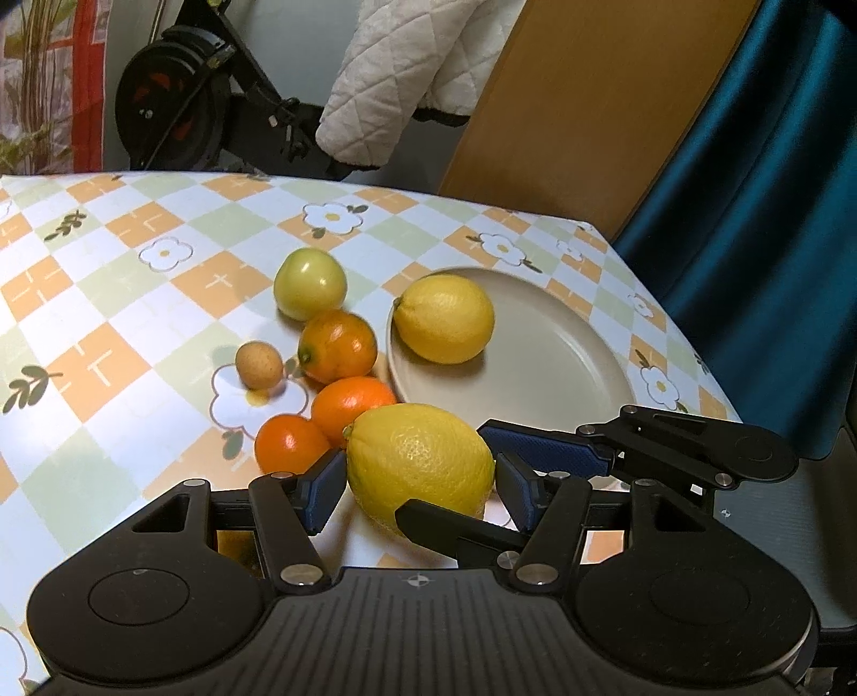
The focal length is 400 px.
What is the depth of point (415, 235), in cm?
36.6
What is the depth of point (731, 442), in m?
0.125
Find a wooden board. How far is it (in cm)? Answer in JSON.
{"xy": [579, 107], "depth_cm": 46.9}
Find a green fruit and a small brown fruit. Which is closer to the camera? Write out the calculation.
Green fruit: at (309, 283), depth ≈ 22.7 cm
Small brown fruit: at (258, 365), depth ≈ 20.0 cm
Depths: 20.0 < 22.7
Closer to the camera: small brown fruit
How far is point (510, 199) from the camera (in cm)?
60.9
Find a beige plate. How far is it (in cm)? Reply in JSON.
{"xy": [551, 364], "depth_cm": 29.8}
